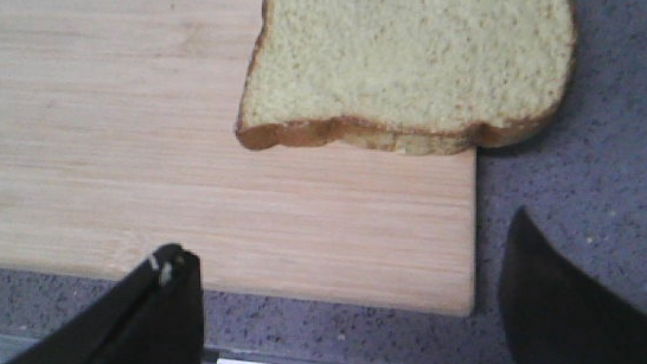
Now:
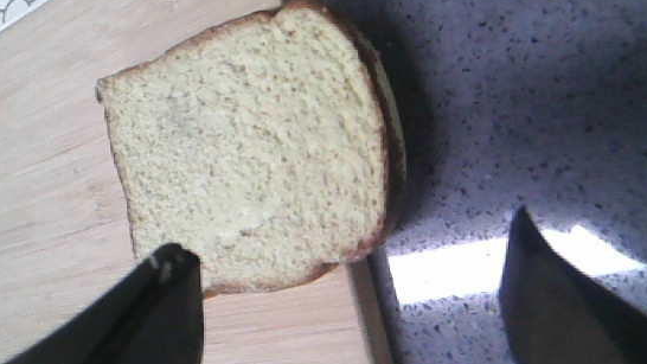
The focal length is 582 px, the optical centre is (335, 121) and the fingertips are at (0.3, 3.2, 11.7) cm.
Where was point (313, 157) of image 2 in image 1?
[500, 45]
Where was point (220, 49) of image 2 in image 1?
out of view
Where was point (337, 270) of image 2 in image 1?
[464, 154]
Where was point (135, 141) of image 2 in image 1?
out of view
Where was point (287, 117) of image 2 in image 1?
[483, 13]
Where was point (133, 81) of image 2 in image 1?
out of view
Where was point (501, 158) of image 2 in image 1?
[628, 126]
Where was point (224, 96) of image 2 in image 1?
out of view
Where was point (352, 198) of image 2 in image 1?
[530, 84]
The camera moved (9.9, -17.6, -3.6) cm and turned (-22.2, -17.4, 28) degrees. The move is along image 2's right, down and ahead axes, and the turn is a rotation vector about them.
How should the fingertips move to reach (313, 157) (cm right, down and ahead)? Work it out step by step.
Match in image 1: (500, 45)
Lens distortion: small
With the camera's turn undone = (500, 45) rotated by (22.2, 17.4, -28) degrees = (619, -387)
Disparity in y = -387 - 157 = -544 px
Pixels from centre = -387 - 121 = -508 px
Depth = (focal length * move down - pixels from centre * move ahead) / disparity = (582 * (-17.6) - (-508) * (-3.6)) / (-544) = (-10243.2 - 1828.8) / (-544) = -12072 / (-544) = 22.2 cm
Right of the camera = (x - centre x) * depth / focal length = (313 - 335) * 22.2 / 582 = -0.8 cm
Down from the camera = (y - centre y) * depth / focal length = (157 - 121) * 22.2 / 582 = 1.4 cm
Offset = (right, down, depth) - fingertips = (-0.8, 1.4, 22.2) - (0.3, 3.2, 11.7) = (-1.1, -1.8, 10.5) cm
Would the fingertips close on that exact spot? no
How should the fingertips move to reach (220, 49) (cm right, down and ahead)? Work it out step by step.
Match in image 1: out of view, so can't triangulate
Depth: about 24.4 cm
Right of the camera = (x - centre x) * depth / focal length = (220 - 335) * 24.4 / 582 = -4.8 cm
Down from the camera = (y - centre y) * depth / focal length = (49 - 121) * 24.4 / 582 = -3.0 cm
Offset = (right, down, depth) - fingertips = (-4.8, -3.0, 24.4) - (0.3, 3.2, 11.7) = (-5.1, -6.2, 12.7) cm
Would the fingertips close on that exact spot? no
